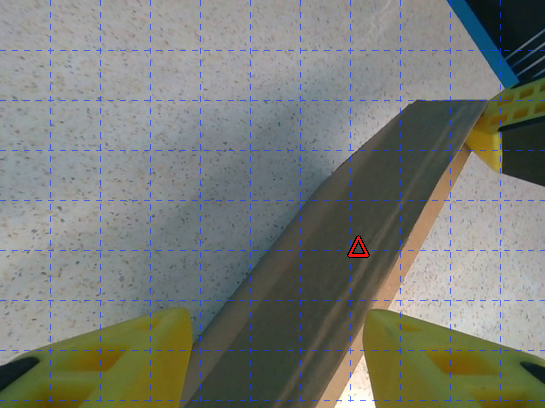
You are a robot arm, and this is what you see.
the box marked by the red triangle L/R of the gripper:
Right
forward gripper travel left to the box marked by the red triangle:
2.7 inches
